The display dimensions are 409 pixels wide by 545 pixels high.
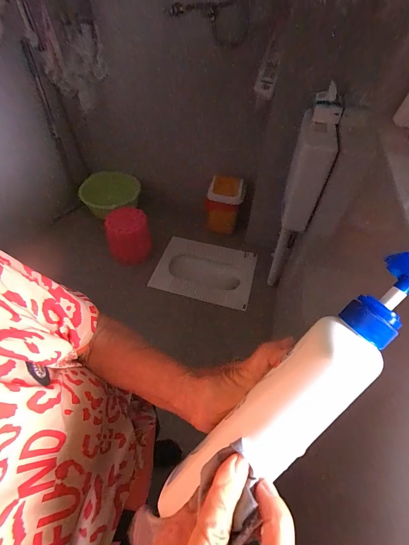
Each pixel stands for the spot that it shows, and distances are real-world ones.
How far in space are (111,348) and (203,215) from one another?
157.5 centimetres

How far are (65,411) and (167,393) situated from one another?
0.100 meters

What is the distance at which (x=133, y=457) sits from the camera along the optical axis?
0.367 meters

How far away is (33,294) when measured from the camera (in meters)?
0.258

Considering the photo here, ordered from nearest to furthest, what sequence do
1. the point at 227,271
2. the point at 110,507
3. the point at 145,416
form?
1. the point at 110,507
2. the point at 145,416
3. the point at 227,271

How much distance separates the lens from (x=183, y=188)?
5.724ft

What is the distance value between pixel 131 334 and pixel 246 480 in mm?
209

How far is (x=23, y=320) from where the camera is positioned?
23.7cm

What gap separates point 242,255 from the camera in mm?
1745

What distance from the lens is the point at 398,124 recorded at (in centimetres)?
57.3

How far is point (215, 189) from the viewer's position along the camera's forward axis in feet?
5.497

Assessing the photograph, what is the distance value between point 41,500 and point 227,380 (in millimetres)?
186

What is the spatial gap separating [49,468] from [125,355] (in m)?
0.114

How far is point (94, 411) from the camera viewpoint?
0.301 meters

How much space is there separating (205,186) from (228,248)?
41.8 centimetres

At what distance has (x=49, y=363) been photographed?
263 millimetres

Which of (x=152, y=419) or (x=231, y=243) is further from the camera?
(x=231, y=243)

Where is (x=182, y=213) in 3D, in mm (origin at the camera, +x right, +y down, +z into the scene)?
(-149, -400, 1858)

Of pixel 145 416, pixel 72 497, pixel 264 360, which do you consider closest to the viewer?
pixel 264 360

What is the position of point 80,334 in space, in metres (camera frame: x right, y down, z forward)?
(-0.136, 0.068, 0.301)

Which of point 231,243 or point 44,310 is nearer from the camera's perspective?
point 44,310

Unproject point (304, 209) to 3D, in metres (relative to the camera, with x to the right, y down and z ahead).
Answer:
(0.424, -0.269, 1.160)
